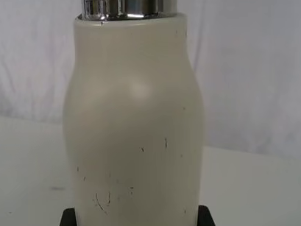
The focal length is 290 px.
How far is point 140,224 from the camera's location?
132 mm

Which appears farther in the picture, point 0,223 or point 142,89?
point 0,223

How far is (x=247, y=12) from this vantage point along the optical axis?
419 mm

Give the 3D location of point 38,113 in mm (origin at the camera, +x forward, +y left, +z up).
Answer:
(597, 239, -2)

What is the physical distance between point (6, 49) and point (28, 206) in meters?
0.37

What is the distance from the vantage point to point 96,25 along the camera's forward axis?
0.11 meters

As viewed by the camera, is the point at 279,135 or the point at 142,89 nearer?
the point at 142,89

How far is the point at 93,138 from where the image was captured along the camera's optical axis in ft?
0.39

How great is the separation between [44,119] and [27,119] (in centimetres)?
4.7

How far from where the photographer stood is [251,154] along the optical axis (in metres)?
0.44

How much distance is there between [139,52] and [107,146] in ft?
0.13

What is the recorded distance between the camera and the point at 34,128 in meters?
0.54

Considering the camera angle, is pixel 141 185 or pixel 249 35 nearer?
pixel 141 185

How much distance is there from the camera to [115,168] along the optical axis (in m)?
0.12

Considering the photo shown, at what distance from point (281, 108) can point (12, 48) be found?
1.644 feet

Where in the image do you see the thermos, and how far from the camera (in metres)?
[134, 155], 0.118 metres

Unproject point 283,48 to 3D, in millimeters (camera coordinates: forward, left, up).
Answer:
(423, -185, 89)

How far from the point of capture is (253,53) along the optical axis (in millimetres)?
436
